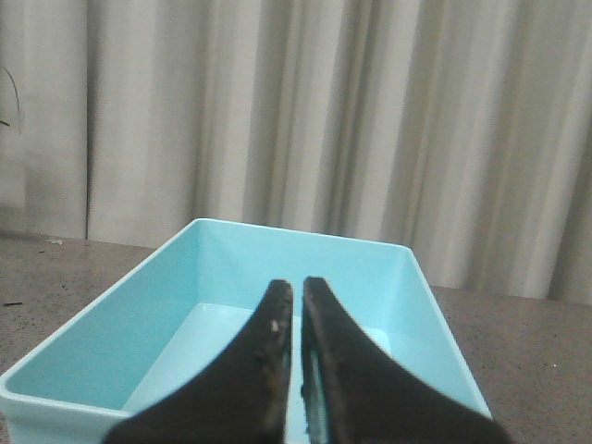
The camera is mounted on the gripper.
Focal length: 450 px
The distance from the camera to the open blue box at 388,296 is 49.7cm.
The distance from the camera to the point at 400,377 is 6.8cm.
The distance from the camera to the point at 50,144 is 63.4cm.
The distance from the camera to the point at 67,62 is 60.9cm.
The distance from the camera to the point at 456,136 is 64.4cm.
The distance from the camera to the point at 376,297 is 50.2cm.
